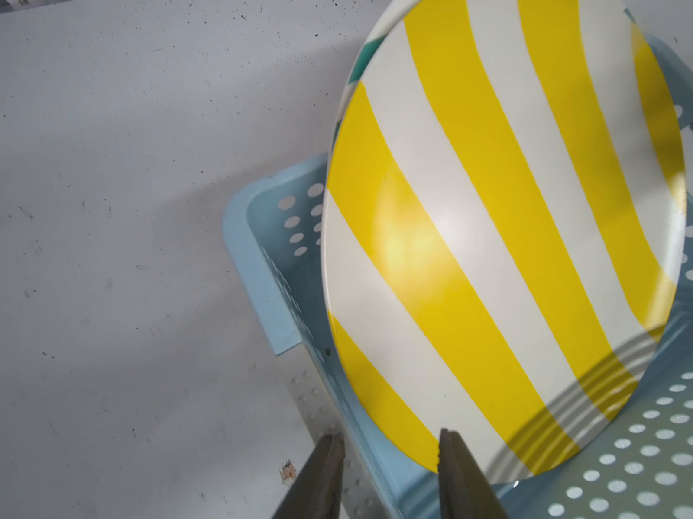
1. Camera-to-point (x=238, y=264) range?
11.9cm
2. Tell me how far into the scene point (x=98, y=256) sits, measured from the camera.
20.3cm
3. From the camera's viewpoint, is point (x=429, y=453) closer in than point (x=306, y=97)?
yes
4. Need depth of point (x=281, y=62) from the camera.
27.0cm
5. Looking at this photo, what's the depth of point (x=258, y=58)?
27.0cm
